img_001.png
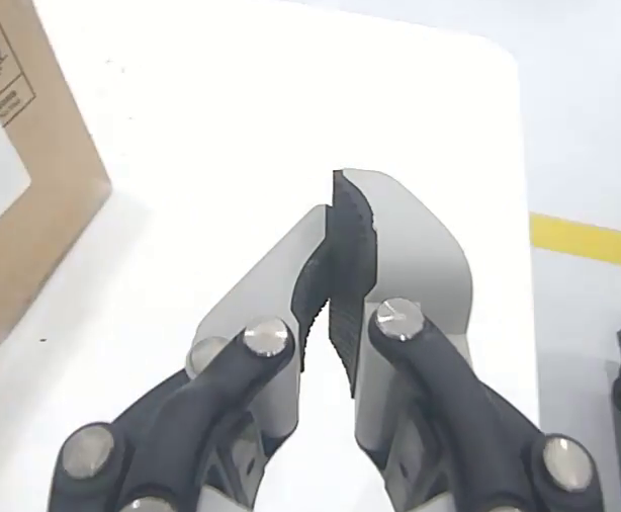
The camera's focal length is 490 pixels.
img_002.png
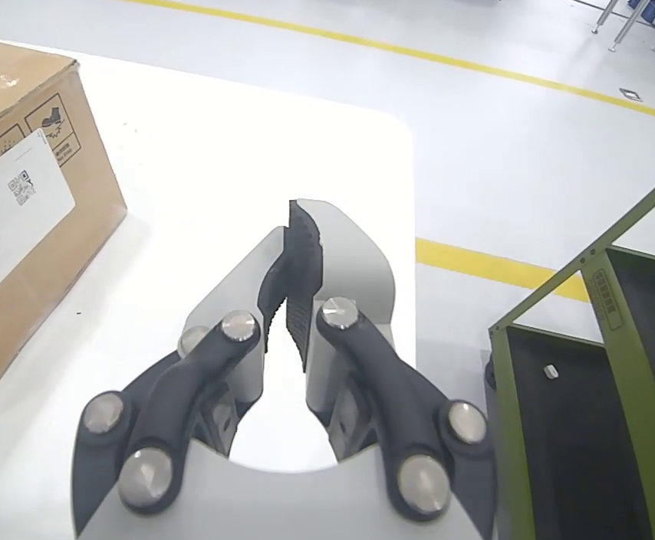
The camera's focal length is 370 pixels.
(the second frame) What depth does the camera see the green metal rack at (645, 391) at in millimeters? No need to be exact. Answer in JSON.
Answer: {"value_mm": 568}
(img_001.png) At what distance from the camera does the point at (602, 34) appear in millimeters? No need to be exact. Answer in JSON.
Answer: {"value_mm": 1645}
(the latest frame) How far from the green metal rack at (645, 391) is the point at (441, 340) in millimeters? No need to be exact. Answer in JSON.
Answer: {"value_mm": 543}
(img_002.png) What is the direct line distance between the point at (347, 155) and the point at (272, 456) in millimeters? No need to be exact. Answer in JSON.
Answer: {"value_mm": 351}
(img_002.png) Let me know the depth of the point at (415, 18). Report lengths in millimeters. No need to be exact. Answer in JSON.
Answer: {"value_mm": 2358}
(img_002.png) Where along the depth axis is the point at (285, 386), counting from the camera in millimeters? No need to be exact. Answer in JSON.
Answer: {"value_mm": 303}
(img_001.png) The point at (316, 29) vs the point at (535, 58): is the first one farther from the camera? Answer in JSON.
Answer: {"value": false}
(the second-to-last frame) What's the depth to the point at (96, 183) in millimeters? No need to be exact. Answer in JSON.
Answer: {"value_mm": 337}
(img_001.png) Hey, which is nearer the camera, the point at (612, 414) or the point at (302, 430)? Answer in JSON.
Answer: {"value": "point at (302, 430)"}
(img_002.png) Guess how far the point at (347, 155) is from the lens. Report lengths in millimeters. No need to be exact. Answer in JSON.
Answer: {"value_mm": 473}
